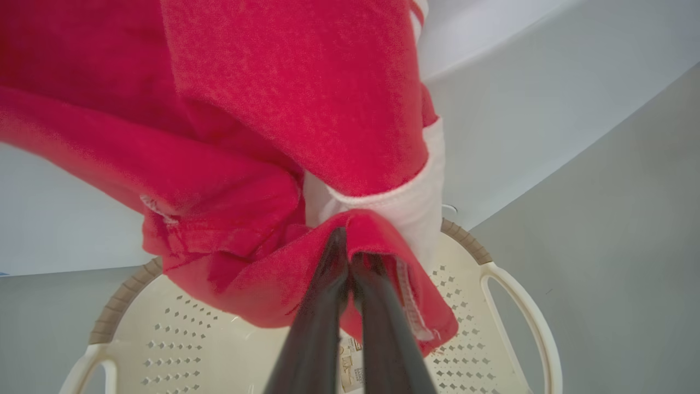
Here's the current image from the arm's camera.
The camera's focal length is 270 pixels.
depth at point (x=472, y=300) (inches):
8.6
depth of point (x=114, y=214) (inches):
7.2
depth of point (x=499, y=198) (inches):
10.8
distance camera to point (x=490, y=352) (inches):
8.2
farther from lens, point (x=105, y=220) or point (x=91, y=287):
point (x=91, y=287)
point (x=582, y=322) distance from lens (inches):
15.1
